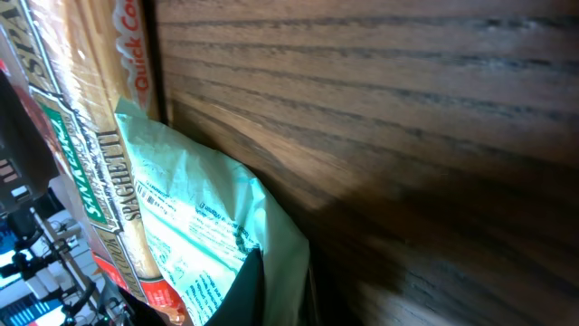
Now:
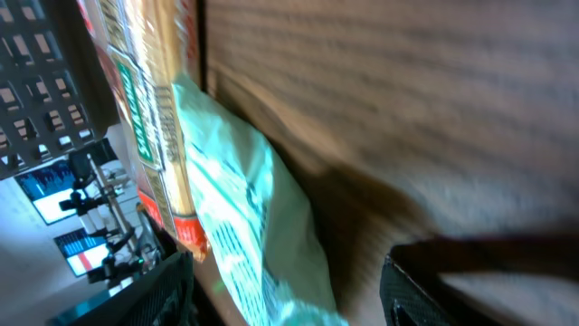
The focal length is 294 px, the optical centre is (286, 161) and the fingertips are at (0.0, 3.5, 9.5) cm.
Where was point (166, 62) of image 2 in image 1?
[108, 99]
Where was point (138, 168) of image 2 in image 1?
[89, 230]
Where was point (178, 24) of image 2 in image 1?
[121, 50]
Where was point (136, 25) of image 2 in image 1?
[62, 57]
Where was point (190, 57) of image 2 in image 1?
[141, 89]
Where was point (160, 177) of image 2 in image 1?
[118, 238]
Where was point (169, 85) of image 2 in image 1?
[115, 123]
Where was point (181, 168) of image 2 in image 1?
[142, 224]
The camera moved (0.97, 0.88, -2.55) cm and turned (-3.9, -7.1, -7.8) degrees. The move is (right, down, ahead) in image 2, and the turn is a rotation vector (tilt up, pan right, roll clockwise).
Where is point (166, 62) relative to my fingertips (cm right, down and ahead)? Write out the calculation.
In image 1: (108, 99)
Lens distortion: small
With the camera's turn undone = (108, 99) rotated by (3.9, 7.1, 7.8) degrees = (162, 62)
Parallax in x = 162 - 166 = -4 px, too small to triangulate
Estimated depth ~ 13.0 cm
Right of the camera = (x - centre x) * depth / focal length = (166 - 286) * 13.0 / 294 = -5.3 cm
Down from the camera = (y - centre y) * depth / focal length = (62 - 161) * 13.0 / 294 = -4.4 cm
Offset = (right, down, depth) - fingertips = (-5.3, -4.4, 13.0) - (0.0, 3.5, 9.5) = (-5.3, -7.9, 3.5) cm
Between the fingers? no
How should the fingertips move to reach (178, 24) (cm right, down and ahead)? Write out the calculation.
In image 1: (121, 50)
Lens distortion: small
With the camera's turn undone = (121, 50) rotated by (3.9, 7.1, 7.8) degrees = (179, 15)
Parallax in y = 15 - 24 = -9 px, too small to triangulate
Estimated depth ~ 12.2 cm
Right of the camera = (x - centre x) * depth / focal length = (178 - 286) * 12.2 / 294 = -4.5 cm
Down from the camera = (y - centre y) * depth / focal length = (24 - 161) * 12.2 / 294 = -5.7 cm
Offset = (right, down, depth) - fingertips = (-4.5, -5.7, 12.2) - (0.0, 3.5, 9.5) = (-4.5, -9.2, 2.7) cm
Between the fingers? no
